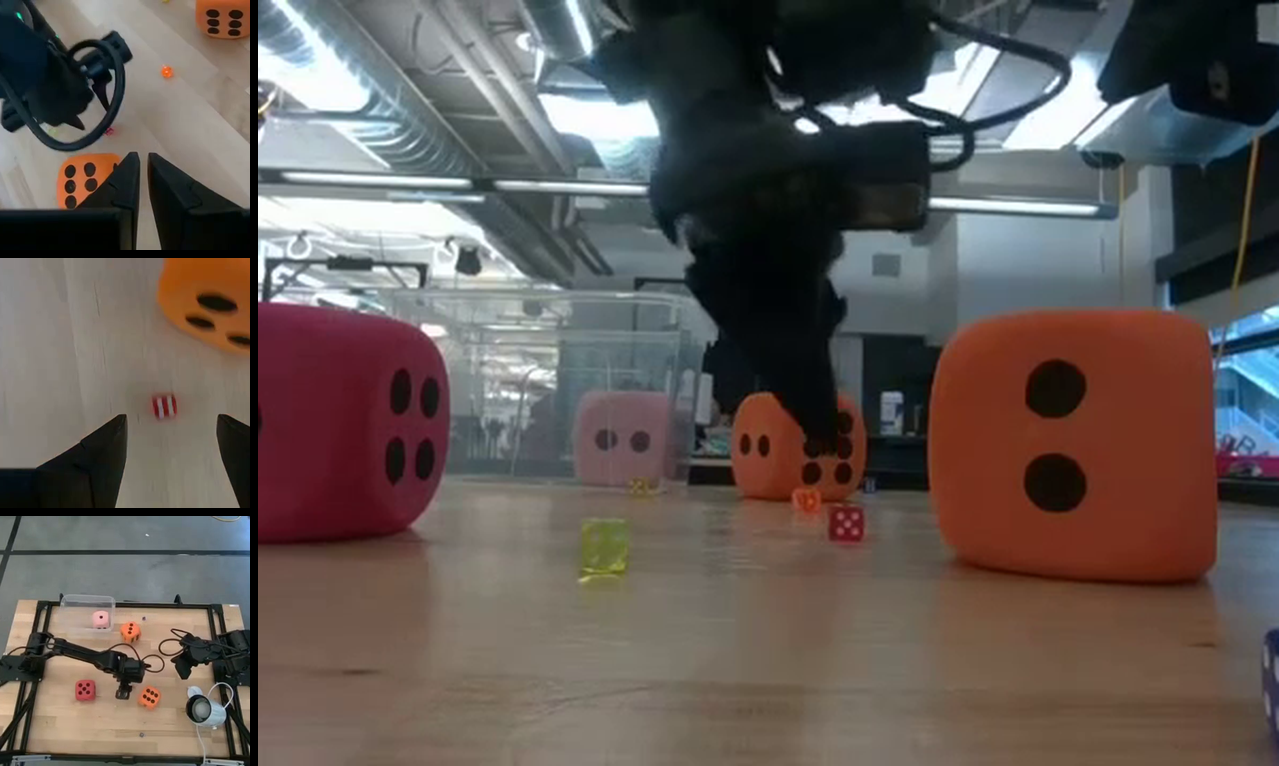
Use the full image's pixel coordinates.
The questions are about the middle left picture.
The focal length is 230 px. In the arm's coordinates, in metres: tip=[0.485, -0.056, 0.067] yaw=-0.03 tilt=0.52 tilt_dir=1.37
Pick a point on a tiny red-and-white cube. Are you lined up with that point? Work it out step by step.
Tiny red-and-white cube: pixel (164, 405)
Where the gripper would land: (157, 423)
Error right in the picture ≈ 0.005 m
Error up in the picture ≈ 0.012 m
Picture right, in the arm's axes = (cos(yaw), sin(yaw)) = (cos(-0.03), sin(-0.03)) = (1.000, -0.030)
Picture up, in the arm's axes = (-sin(yaw), cos(yaw)) = (0.030, 1.000)
Move = error right · picture right + error up · picture up = 0.005 · (1.000, -0.030) + 0.012 · (0.030, 1.000) = (0.005, 0.012) m
Target = tip + move = (0.485, -0.056) + (0.005, 0.012) = (0.490, -0.044) m
Length of the move = √(0.005² + 0.012²) = 0.013 m
Lined up (within 0.02 m)? 0.013 < 0.02, so yes
